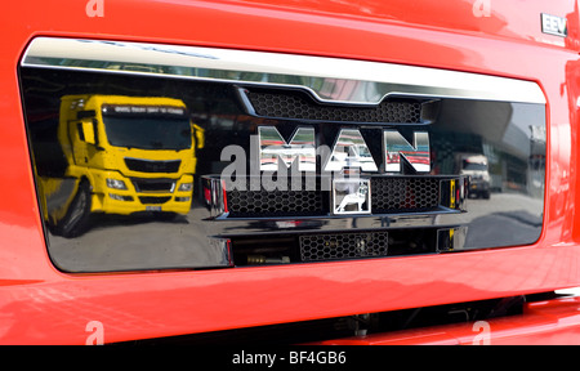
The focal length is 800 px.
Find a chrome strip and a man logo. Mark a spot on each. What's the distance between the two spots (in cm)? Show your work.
Chrome strip: pixel (276, 72), depth ~ 237.7 cm
Man logo: pixel (343, 160), depth ~ 248.0 cm
Gap in the image plane ~ 33.0 cm
Depth gap = 248.0 - 237.7 = 10.3 cm
Distance = sqrt(gap in the image plane**2 + depth gap**2) = sqrt(33.0**2 + 10.3**2) = 34.6 cm
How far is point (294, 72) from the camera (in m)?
2.402
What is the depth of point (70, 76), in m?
2.175
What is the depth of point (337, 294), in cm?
250.7
